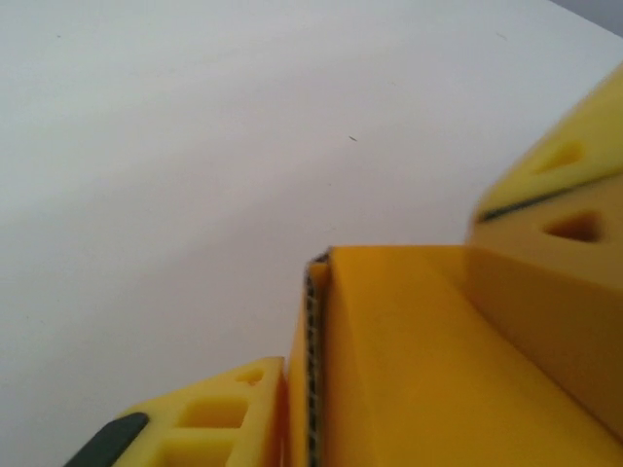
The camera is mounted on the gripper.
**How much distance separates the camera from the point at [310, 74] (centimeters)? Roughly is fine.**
29 cm

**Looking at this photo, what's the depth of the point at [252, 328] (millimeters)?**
158 mm

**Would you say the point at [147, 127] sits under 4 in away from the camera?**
nope

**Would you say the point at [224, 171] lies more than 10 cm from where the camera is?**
yep

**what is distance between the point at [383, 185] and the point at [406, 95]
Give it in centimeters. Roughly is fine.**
10 cm

